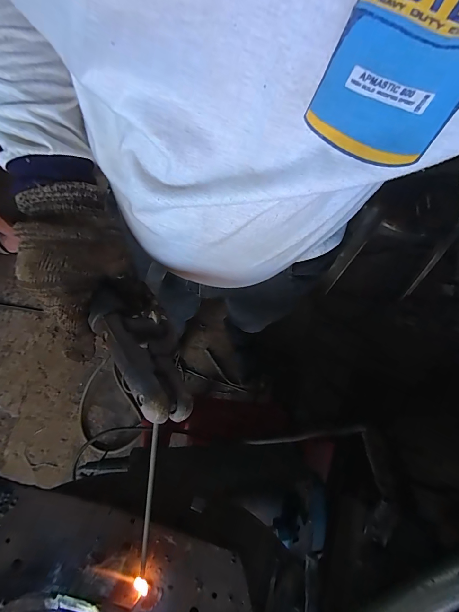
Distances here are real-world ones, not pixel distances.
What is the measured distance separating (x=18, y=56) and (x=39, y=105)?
38 millimetres

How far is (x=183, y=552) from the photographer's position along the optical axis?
0.979 ft

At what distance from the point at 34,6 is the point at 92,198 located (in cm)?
14.4

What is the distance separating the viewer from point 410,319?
122.3 centimetres

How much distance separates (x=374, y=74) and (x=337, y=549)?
0.423m

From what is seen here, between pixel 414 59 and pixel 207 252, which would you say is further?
pixel 207 252

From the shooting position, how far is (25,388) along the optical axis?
46.96 inches

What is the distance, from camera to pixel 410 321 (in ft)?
4.008

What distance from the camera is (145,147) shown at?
0.242 m

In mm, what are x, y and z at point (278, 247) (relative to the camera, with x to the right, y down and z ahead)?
(43, -51, 287)

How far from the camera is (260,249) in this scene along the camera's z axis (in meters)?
0.285

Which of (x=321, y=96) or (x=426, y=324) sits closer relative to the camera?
(x=321, y=96)

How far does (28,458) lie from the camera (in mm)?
1107

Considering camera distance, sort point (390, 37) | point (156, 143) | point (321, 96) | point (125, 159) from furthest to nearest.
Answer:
point (125, 159) > point (156, 143) > point (321, 96) > point (390, 37)

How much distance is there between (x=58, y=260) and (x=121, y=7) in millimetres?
188

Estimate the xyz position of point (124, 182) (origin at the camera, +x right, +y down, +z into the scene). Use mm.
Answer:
(-83, -97, 259)

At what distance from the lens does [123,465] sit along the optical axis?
758mm

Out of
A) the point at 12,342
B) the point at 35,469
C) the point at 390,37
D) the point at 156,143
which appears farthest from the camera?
the point at 12,342

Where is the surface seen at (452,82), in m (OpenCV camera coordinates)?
(0.106, -0.107, 0.157)

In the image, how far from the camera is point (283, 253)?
0.989 ft

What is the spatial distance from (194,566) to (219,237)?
293 millimetres

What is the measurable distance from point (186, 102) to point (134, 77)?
3.5cm

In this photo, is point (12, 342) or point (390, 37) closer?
point (390, 37)
